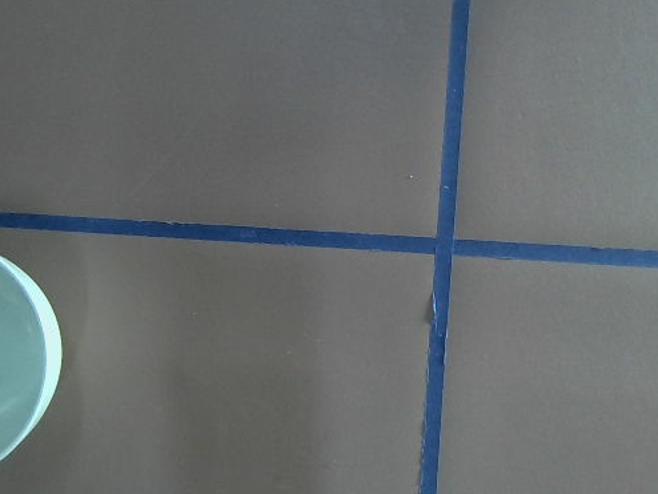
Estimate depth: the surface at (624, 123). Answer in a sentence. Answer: I'd estimate 37.6 centimeters.
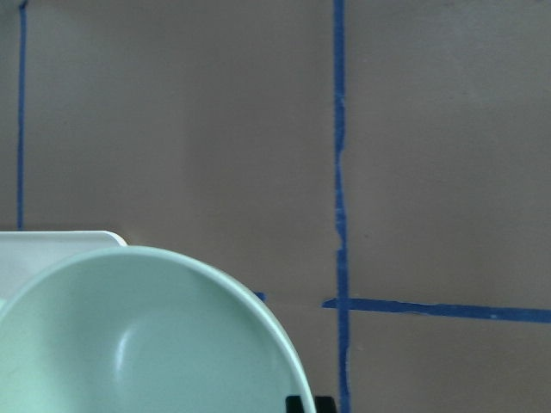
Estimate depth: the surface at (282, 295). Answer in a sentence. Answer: I'd estimate 36.4 centimeters.
